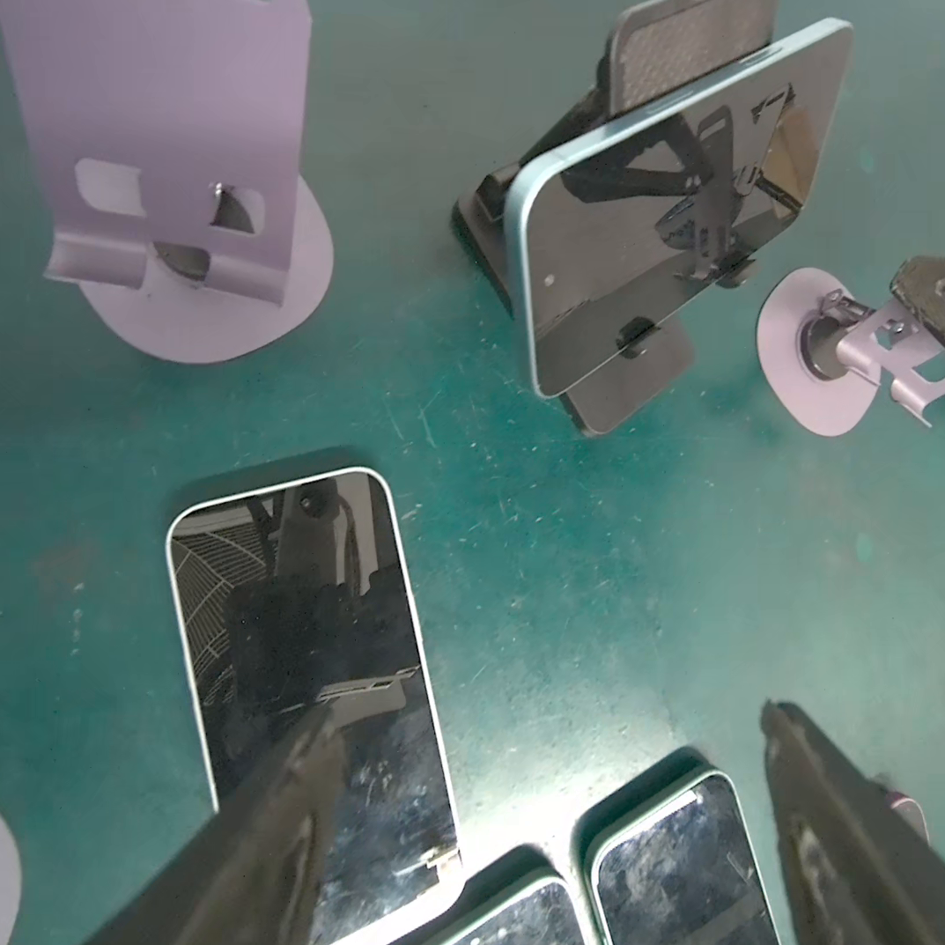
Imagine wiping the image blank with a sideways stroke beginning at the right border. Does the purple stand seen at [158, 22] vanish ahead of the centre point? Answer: no
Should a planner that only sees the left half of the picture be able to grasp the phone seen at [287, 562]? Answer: yes
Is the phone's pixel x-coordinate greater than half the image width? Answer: no
